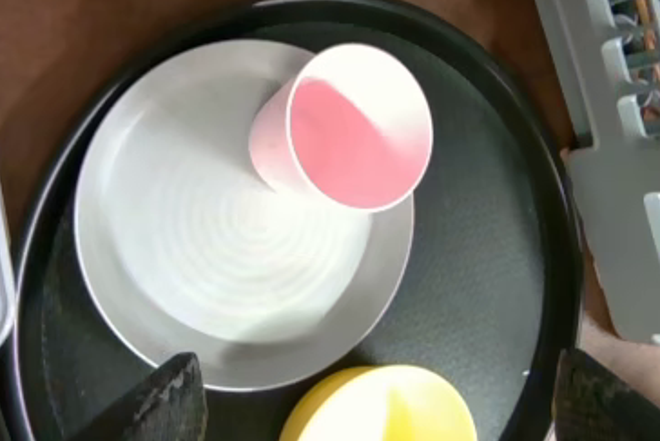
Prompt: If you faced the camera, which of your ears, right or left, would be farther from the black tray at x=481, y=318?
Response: Right.

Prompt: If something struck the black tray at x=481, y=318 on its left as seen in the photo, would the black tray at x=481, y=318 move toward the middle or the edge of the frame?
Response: The edge.

